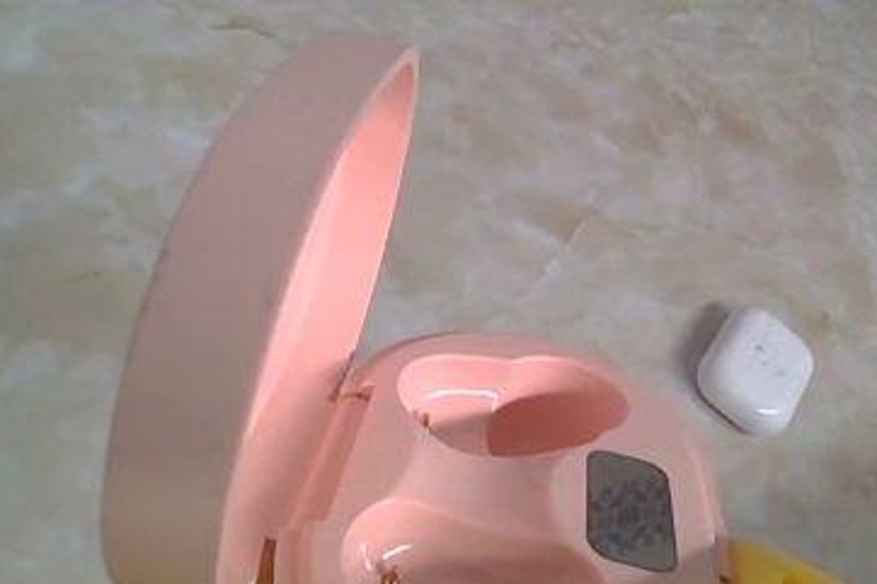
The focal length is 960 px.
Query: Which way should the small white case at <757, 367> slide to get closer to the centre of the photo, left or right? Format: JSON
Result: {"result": "left"}
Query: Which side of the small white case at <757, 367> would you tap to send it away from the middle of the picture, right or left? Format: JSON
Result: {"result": "left"}
